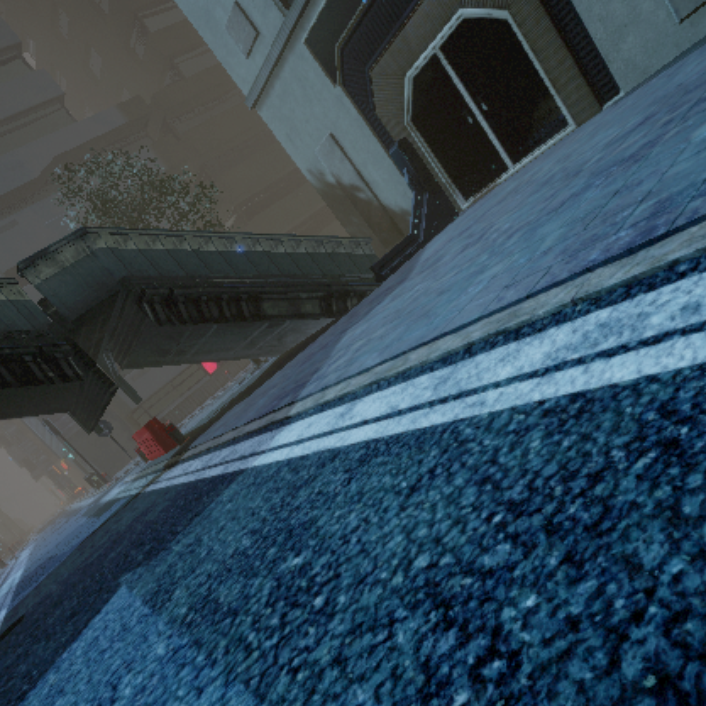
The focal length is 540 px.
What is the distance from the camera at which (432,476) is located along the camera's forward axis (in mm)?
2026

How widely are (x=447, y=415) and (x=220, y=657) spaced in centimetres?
139

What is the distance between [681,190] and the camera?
287 centimetres

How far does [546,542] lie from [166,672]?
5.69 feet

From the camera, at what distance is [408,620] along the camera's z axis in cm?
135

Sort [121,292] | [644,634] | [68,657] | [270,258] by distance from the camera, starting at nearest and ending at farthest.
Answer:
[644,634] < [68,657] < [121,292] < [270,258]

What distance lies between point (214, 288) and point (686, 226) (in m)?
8.91

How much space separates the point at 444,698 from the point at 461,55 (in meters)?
13.5

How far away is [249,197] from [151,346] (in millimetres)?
25923

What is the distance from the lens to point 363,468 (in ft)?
8.72

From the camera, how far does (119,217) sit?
17605 mm

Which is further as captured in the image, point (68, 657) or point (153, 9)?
point (153, 9)

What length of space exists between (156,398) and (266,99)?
17.2m

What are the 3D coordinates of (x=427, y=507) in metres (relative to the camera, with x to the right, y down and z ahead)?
(0.26, 0.55, 1.84)

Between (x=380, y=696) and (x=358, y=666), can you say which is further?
(x=358, y=666)

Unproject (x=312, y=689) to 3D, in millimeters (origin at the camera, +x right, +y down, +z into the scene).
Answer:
(-111, 919, 1364)

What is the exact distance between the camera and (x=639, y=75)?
10422 millimetres

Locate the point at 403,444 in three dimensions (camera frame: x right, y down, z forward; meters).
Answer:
(0.25, 0.45, 2.56)

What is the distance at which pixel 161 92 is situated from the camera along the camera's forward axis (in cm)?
3381

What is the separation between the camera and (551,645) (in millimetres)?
986

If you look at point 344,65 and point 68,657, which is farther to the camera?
point 344,65

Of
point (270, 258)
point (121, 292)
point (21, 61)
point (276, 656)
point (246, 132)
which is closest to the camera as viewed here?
point (276, 656)

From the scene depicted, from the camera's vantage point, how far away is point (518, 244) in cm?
475
